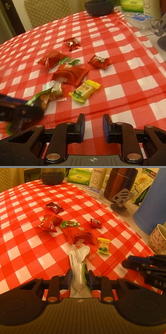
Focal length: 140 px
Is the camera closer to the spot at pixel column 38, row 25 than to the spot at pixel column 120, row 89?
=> No
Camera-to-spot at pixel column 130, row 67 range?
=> About 23.8 centimeters
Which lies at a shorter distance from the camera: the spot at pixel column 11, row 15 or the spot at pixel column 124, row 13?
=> The spot at pixel column 124, row 13
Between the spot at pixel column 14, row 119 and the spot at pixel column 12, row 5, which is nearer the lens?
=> The spot at pixel column 14, row 119
